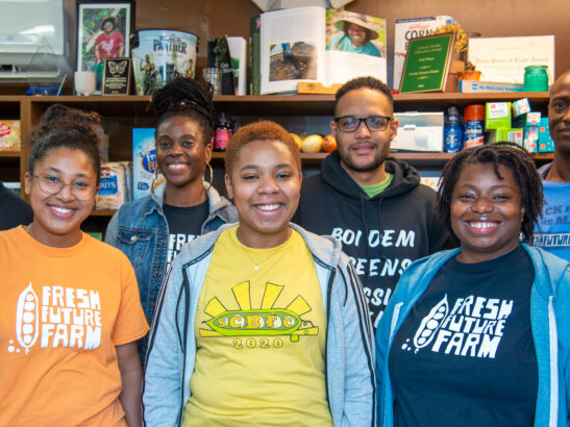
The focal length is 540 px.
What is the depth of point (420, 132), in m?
2.682
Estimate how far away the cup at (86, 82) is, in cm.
278.5
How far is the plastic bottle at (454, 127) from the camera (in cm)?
273.0
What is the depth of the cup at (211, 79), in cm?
276.2
